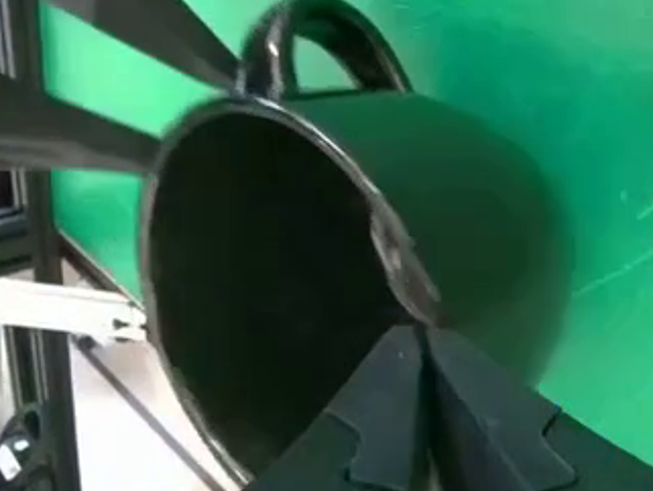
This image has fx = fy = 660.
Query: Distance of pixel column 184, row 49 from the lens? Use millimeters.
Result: It's about 191 millimeters away.
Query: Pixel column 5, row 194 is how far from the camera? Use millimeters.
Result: It's roughly 451 millimeters from the lens.
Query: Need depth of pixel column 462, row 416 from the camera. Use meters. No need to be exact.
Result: 0.08 meters.
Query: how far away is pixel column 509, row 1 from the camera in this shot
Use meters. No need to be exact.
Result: The camera is 0.18 meters from pixel column 509, row 1.
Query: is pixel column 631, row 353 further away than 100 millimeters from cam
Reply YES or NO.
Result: YES
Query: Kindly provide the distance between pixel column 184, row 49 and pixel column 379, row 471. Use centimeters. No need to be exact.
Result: Around 16 centimeters.
